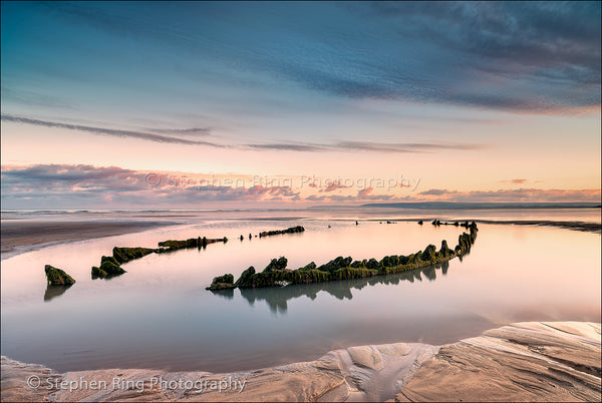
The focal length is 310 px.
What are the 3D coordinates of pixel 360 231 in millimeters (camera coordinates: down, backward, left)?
(3271, -33719, -6597)

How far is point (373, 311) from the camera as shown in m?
9.45

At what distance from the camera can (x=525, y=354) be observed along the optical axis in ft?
20.6

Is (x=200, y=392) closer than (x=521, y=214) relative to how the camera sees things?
Yes

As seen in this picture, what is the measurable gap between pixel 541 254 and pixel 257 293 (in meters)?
17.9

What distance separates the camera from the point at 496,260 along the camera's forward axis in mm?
17297

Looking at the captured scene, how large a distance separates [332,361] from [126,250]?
52.6 feet

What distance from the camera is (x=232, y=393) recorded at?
5.00 metres

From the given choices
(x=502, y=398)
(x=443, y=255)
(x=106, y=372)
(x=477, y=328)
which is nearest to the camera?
(x=502, y=398)

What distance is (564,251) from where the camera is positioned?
19719 millimetres

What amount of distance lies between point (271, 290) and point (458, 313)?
6341 mm

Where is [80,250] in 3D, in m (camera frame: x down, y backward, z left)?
(3.22, -20.20, 14.58)

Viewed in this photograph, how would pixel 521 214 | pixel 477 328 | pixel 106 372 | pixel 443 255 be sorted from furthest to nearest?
pixel 521 214 > pixel 443 255 > pixel 477 328 > pixel 106 372

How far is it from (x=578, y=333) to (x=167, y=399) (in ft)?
30.4

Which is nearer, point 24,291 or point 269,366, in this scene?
point 269,366

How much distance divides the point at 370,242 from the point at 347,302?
597 inches

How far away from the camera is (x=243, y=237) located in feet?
91.2

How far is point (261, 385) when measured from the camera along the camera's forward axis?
5.22 m

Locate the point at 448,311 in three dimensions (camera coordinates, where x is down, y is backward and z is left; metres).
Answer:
(3.39, -9.42, -4.57)

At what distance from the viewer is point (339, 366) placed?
5.93 m

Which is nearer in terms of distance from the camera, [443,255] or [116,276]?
[116,276]

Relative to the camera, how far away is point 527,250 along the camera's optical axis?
2017 cm

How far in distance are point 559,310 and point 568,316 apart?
0.54m
